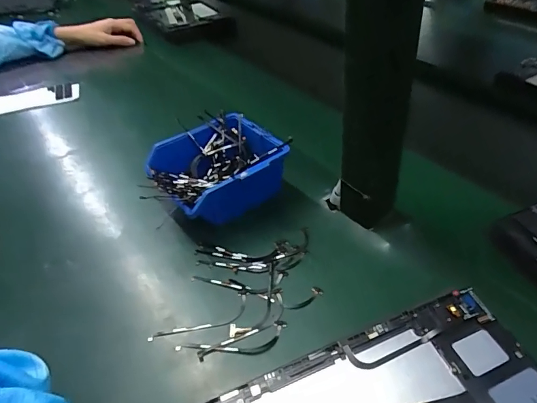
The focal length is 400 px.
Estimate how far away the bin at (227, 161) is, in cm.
44.0
